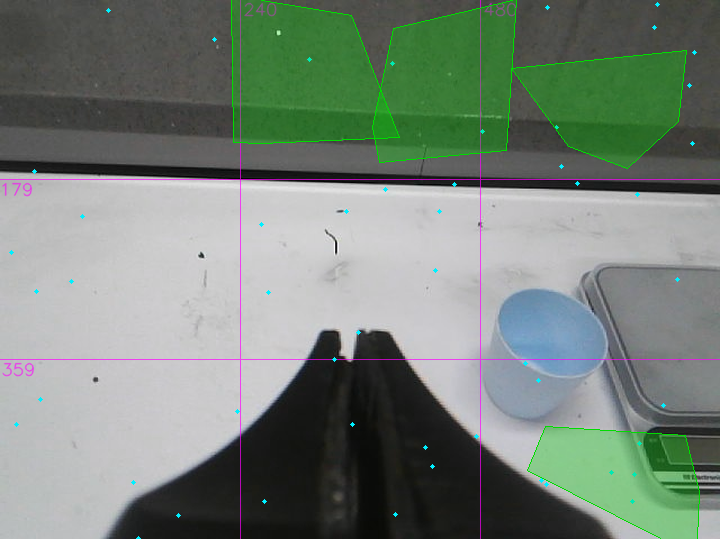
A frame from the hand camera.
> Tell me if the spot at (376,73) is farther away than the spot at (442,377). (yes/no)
Yes
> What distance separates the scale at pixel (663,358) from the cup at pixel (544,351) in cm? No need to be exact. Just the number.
9
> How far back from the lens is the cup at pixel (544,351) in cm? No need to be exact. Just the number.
45
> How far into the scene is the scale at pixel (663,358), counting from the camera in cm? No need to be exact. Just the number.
43
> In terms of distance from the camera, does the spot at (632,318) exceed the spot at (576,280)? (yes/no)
No
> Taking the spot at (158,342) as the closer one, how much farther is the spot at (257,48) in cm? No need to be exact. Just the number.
16
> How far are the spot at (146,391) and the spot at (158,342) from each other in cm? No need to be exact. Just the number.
4
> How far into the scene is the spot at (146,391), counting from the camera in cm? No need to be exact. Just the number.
42
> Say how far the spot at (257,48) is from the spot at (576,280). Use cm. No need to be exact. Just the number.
41
